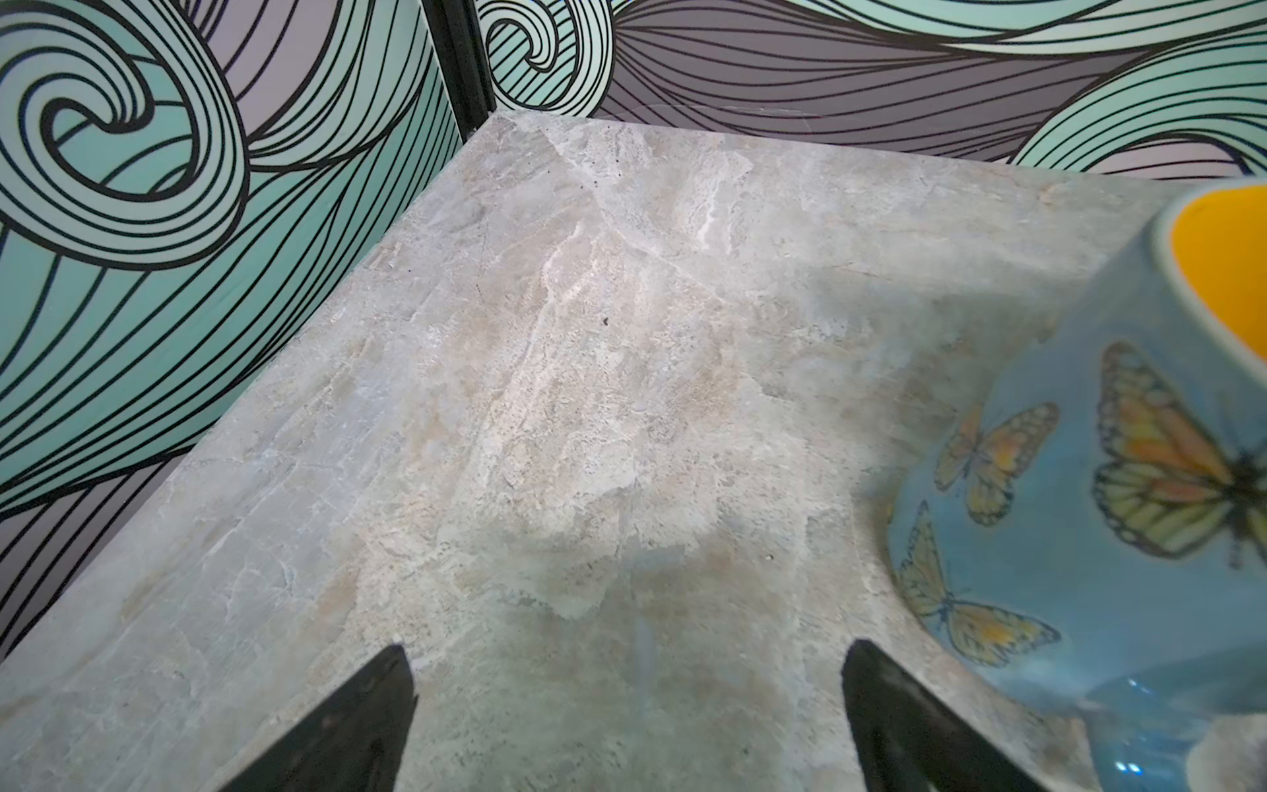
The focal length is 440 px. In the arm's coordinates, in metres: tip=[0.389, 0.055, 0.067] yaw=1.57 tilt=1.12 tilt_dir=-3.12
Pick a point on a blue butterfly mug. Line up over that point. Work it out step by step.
Blue butterfly mug: pixel (1079, 523)
Where the gripper would land: (633, 693)
Gap right in the picture ≈ 0.098 m
Gap up in the picture ≈ 0.020 m
Picture right, in the arm's axes = (cos(yaw), sin(yaw)) = (cos(1.57), sin(1.57)) = (0.001, 1.000)
Picture up, in the arm's axes = (-sin(yaw), cos(yaw)) = (-1.000, 0.001)
Move = gap right * picture right + gap up * picture up = 0.098 * (0.001, 1.000) + 0.020 * (-1.000, 0.001) = (-0.020, 0.098) m
Target = tip + move = (0.389, 0.055) + (-0.020, 0.098) = (0.369, 0.153) m
Length of the move = sqrt((-0.020)^2 + 0.098^2) = 0.100 m
Lined up already (within 0.02 m)? 0.100 >= 0.02, so no
